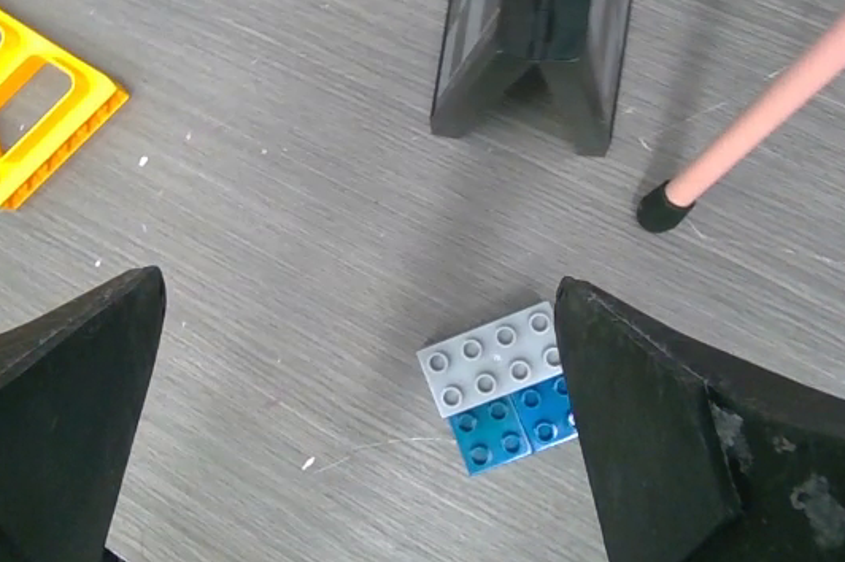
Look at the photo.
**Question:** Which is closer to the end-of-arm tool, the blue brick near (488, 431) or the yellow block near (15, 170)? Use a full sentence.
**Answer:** If you compare the blue brick near (488, 431) and the yellow block near (15, 170), the one nearest the gripper jaws is the blue brick.

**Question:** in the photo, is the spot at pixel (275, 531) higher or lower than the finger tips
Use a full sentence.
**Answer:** The spot at pixel (275, 531) is lower in the photo.

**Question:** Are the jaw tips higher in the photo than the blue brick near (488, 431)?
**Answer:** Yes.

